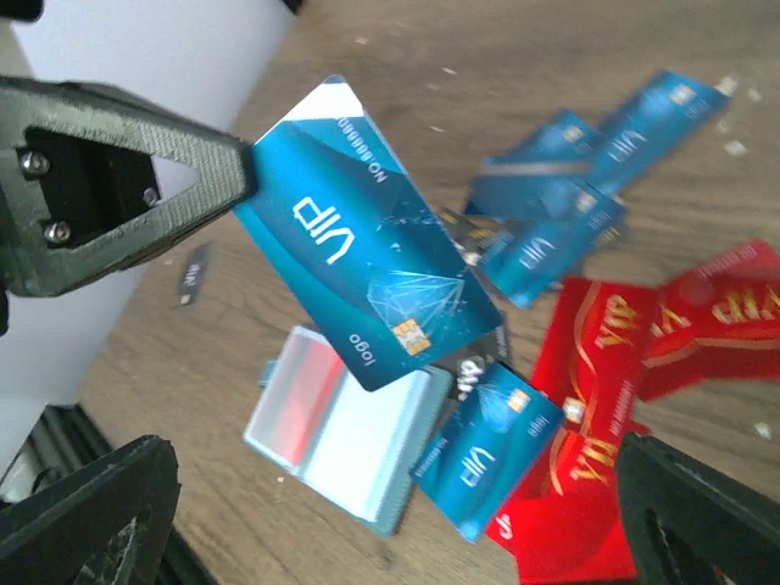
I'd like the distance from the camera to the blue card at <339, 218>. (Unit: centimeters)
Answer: 14.1cm
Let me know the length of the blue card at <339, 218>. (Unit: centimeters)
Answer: 8.4cm
